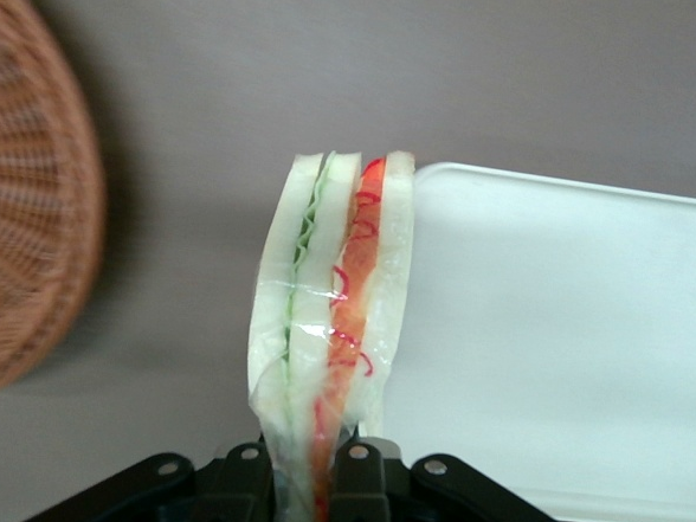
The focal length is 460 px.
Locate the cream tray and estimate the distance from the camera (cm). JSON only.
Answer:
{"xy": [562, 334], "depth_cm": 33.0}

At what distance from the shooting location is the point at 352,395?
5.16 inches

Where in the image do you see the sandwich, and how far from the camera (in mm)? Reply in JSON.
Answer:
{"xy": [332, 300], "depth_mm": 141}

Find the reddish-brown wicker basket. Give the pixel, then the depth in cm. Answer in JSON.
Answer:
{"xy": [24, 193], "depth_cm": 28.6}

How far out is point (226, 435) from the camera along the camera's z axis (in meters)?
0.35

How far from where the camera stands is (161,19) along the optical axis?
0.903 feet

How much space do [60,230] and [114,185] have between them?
4.3cm

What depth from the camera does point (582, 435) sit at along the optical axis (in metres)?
0.35

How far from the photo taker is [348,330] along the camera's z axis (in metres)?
0.14

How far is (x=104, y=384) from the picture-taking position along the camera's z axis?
33.8cm

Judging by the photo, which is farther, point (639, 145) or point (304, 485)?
point (639, 145)

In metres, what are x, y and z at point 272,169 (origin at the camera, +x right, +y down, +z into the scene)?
(-0.049, -0.059, 0.299)

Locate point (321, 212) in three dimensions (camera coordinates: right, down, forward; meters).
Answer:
(-0.009, -0.017, 0.162)

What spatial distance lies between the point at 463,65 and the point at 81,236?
243 millimetres

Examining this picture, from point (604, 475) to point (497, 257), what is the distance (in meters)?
0.21

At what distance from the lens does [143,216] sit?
304 millimetres

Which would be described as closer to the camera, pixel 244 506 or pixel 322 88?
pixel 244 506

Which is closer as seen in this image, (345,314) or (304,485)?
(304,485)

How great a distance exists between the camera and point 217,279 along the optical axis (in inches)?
12.52

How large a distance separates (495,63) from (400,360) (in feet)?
0.68
